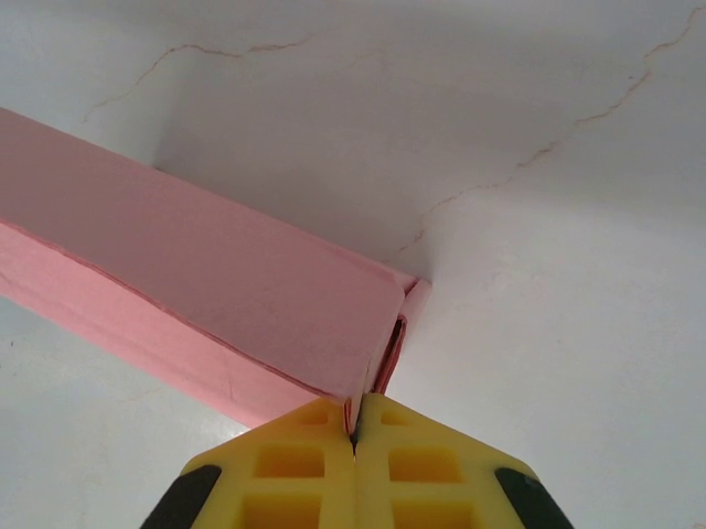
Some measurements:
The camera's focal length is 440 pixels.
Q1. camera to the point at (95,420) distance pls
I need it in centimetres. A rough figure will do. Format: JSON
A1. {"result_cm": 24}

Q2. camera to the box at pixel (222,266) distance pls
I need it in centimetres. A rough figure will do. Format: JSON
A2. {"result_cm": 9}

Q3. camera to the point at (317,139) distance pls
I need it in centimetres. A rough figure will do. Format: JSON
A3. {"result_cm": 20}

